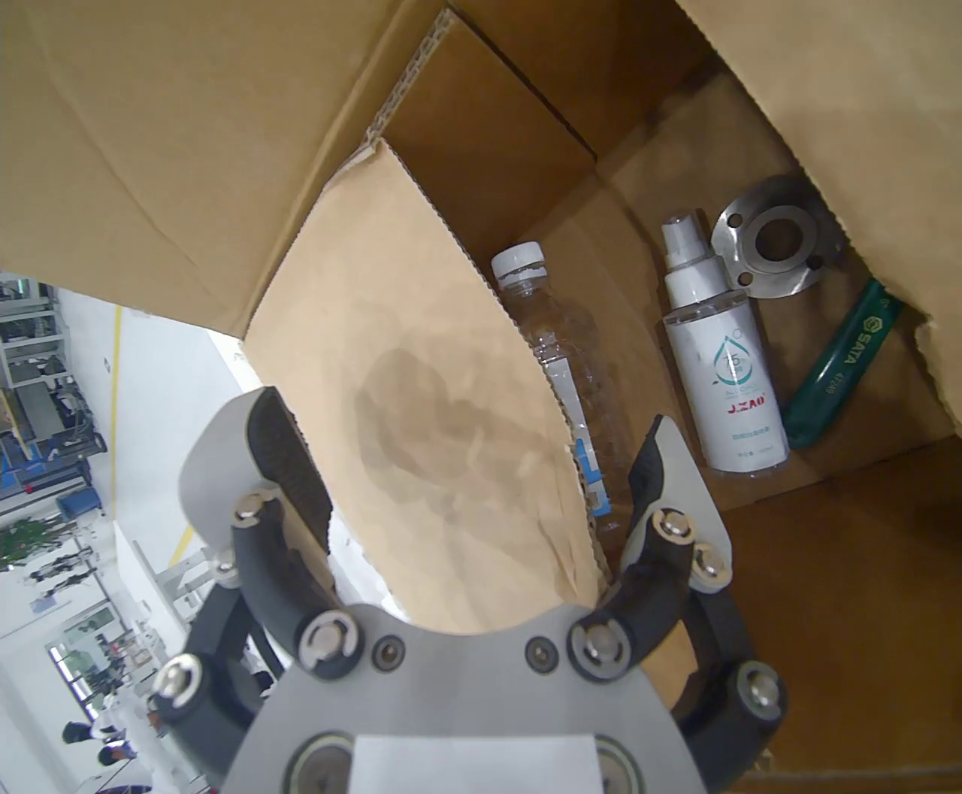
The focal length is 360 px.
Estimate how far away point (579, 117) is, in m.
0.157
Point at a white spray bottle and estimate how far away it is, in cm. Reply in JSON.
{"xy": [712, 334], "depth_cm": 17.2}
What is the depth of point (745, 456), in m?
0.178
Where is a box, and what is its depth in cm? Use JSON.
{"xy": [499, 139], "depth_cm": 14.1}
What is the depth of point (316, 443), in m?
0.155
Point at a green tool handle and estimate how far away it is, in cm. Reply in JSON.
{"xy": [820, 398], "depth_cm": 17.5}
